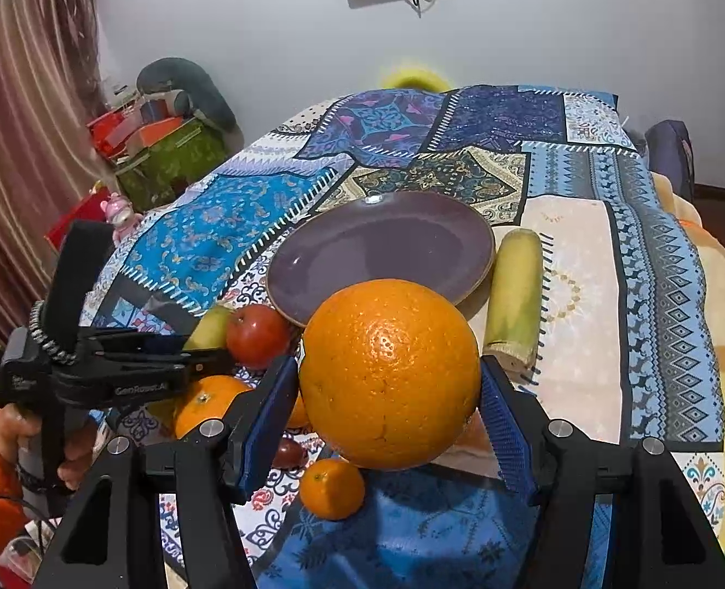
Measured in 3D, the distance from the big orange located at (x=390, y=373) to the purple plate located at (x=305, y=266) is 8.7 in.
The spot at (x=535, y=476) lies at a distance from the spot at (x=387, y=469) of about 2.2 in.
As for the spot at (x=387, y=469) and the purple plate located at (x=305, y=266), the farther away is the purple plate located at (x=305, y=266).
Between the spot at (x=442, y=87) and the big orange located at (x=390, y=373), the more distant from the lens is the spot at (x=442, y=87).
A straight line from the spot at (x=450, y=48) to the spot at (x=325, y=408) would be 53.4 in long.
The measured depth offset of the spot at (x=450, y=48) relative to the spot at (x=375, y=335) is 35.4 in.
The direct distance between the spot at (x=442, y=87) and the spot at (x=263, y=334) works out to 50.8 in.
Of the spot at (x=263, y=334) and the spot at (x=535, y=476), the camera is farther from the spot at (x=263, y=334).
